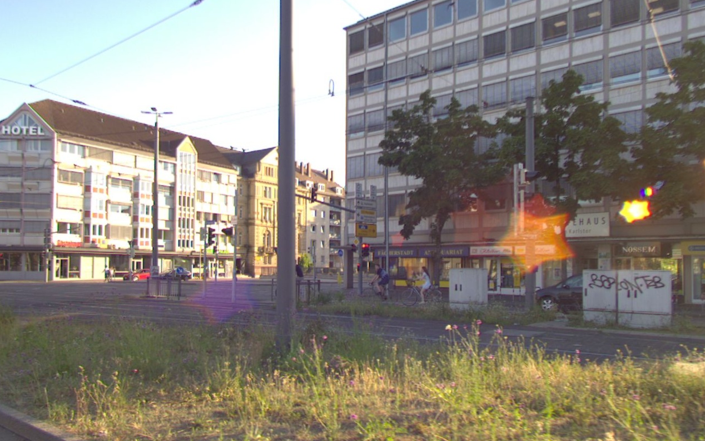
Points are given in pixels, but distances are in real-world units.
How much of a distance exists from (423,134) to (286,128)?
24.5 m

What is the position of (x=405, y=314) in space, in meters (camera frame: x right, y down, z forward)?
(1.56, 2.77, 16.78)

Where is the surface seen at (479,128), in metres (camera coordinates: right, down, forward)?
(6.55, -4.61, 29.74)

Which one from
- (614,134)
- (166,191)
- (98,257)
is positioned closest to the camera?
(614,134)

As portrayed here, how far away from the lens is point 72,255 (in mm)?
61556

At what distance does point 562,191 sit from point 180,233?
192 feet

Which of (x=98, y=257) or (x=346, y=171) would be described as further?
(x=98, y=257)

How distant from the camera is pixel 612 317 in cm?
1516

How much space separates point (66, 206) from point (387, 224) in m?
42.2

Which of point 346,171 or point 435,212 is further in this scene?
point 346,171

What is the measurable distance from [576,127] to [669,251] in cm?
897

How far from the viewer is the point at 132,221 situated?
6984cm

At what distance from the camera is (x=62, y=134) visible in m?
63.5

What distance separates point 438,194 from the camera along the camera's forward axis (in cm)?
3207

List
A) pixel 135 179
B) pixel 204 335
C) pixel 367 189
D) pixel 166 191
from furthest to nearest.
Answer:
pixel 166 191, pixel 135 179, pixel 367 189, pixel 204 335

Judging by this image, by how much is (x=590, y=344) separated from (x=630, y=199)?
54.4 feet

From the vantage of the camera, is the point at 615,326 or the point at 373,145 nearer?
the point at 615,326

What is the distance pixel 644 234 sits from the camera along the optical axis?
98.5 feet

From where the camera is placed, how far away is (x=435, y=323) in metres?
15.2

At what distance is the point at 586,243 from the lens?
3037cm

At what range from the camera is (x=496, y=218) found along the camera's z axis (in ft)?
114

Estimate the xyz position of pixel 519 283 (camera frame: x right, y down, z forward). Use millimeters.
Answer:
(10016, 3714, 34231)

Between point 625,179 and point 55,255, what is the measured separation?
57.7 metres
